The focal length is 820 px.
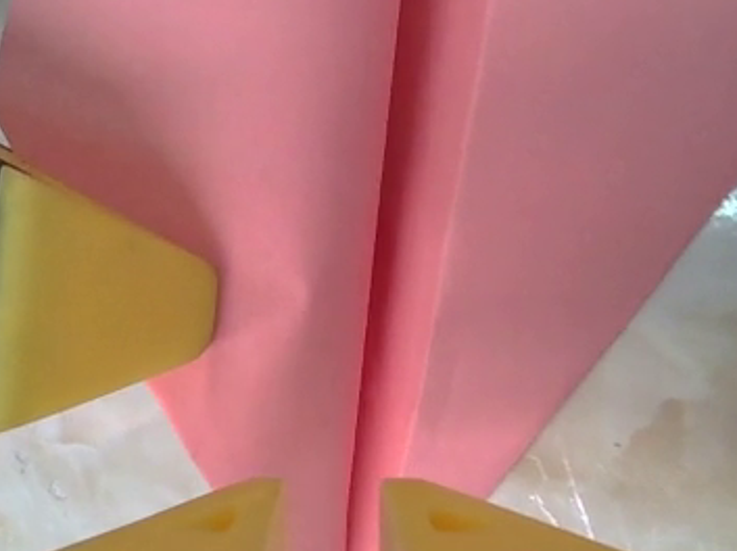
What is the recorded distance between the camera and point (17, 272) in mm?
97

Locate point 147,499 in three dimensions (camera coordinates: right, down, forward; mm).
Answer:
(-53, 54, 199)

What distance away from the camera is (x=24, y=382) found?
0.099 m

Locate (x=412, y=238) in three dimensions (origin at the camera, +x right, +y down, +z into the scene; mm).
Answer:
(7, -6, 140)

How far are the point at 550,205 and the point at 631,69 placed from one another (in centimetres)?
2.5

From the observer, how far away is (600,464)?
0.143 metres

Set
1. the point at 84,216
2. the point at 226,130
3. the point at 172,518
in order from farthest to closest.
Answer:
1. the point at 226,130
2. the point at 84,216
3. the point at 172,518

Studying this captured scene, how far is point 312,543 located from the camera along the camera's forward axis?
13.4cm

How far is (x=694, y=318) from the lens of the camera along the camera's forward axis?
0.134 metres

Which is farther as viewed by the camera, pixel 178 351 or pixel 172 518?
pixel 178 351

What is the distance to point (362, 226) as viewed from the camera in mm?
130

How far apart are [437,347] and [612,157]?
43 millimetres

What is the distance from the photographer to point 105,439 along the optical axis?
0.674 ft

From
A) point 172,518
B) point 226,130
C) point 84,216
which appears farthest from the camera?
point 226,130

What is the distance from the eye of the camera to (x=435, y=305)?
0.140 meters

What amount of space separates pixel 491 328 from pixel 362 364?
23 millimetres

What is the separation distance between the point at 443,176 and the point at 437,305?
0.072 feet

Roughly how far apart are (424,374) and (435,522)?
6.1cm

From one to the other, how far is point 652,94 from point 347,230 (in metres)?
0.053

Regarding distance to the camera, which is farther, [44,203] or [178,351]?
[178,351]

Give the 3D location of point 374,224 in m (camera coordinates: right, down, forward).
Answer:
(0.001, -0.008, 0.132)

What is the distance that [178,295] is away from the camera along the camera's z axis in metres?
0.121
